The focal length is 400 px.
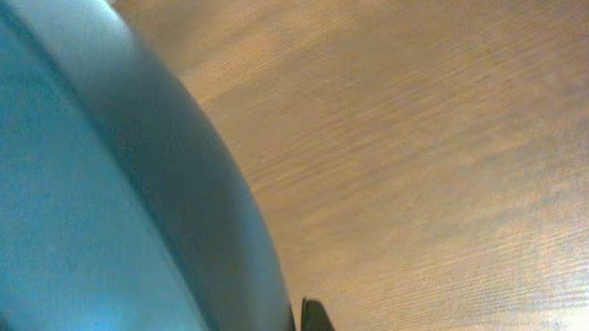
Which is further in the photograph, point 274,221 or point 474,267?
point 274,221

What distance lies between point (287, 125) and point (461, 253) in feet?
0.54

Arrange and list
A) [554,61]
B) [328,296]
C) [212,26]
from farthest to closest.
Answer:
[212,26] → [328,296] → [554,61]

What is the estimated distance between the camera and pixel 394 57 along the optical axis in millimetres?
306

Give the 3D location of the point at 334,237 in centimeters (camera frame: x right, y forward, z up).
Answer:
(3.2, 32.1, -5.8)

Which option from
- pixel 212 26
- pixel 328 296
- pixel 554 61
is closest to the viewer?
pixel 554 61

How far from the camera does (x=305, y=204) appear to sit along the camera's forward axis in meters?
0.33

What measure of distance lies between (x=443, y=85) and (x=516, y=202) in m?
0.10

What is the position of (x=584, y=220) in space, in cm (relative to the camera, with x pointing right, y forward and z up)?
(19.4, 27.1, -3.7)

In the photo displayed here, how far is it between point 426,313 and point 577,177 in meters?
0.14

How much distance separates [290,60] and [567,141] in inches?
8.16

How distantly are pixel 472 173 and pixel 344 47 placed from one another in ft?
0.44

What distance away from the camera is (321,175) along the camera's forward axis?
0.32m

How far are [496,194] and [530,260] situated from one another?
0.167ft

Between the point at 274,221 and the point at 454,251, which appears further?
the point at 274,221

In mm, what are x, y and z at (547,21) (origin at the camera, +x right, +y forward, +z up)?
(171, 276, 97)

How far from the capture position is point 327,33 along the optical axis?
32.1cm

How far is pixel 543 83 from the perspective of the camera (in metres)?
0.28

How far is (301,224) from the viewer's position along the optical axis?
32.9 cm

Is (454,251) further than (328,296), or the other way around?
(328,296)

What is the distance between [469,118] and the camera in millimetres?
291

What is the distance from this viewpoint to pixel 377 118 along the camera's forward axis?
310mm

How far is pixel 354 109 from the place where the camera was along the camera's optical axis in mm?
315
